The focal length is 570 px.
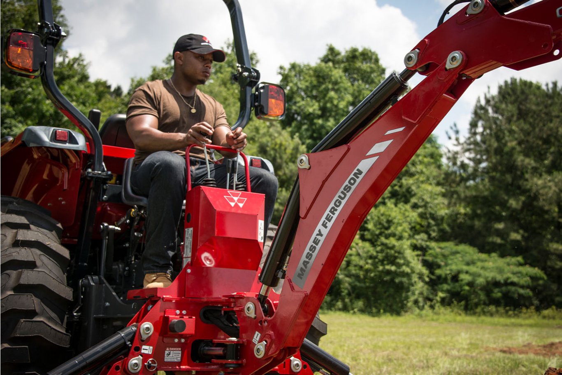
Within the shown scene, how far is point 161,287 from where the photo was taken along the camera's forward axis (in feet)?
9.86

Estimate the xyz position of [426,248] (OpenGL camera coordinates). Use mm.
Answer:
(5721, -2403, -22562)

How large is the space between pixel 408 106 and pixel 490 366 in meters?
3.80

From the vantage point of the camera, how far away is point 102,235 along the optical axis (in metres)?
3.66

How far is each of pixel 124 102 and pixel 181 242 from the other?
27070mm

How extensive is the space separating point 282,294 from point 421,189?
22570 mm

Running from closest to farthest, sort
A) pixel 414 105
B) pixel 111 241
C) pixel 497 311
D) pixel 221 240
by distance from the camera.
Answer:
1. pixel 414 105
2. pixel 221 240
3. pixel 111 241
4. pixel 497 311

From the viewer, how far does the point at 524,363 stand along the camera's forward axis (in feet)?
17.0

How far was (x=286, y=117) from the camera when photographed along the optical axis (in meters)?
28.6

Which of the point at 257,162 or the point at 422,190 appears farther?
the point at 422,190

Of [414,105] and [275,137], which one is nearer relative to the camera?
[414,105]

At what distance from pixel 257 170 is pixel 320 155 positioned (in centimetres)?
105

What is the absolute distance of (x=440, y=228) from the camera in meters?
24.4

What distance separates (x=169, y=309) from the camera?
294 cm

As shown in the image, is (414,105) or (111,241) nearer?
(414,105)

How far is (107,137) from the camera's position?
4527 millimetres

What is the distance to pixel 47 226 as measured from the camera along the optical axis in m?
3.40

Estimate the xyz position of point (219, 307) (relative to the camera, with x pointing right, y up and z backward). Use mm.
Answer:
(-327, -634, -3045)

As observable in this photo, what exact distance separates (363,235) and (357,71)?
42.5ft

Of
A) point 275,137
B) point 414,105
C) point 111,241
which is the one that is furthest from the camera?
point 275,137

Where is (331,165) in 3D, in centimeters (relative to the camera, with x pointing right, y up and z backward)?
(22, 10, -249)

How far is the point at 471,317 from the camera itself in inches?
643

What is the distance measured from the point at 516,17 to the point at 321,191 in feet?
3.34
